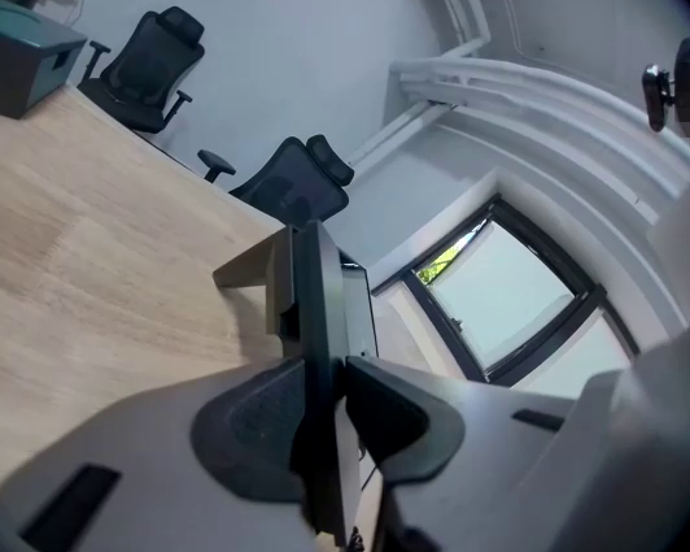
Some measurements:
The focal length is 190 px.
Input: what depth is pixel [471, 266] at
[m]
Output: around 1.29 meters
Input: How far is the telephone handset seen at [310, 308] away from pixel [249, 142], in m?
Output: around 1.62 meters
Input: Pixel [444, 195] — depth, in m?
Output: around 1.06 meters
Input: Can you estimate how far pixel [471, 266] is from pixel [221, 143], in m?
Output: around 2.02 meters
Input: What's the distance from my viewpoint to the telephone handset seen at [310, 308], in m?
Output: around 0.10 meters
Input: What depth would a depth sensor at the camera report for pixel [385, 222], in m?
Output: around 1.23 meters
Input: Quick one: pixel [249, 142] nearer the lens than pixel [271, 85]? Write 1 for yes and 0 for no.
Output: 0
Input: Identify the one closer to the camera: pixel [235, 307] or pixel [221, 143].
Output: pixel [235, 307]
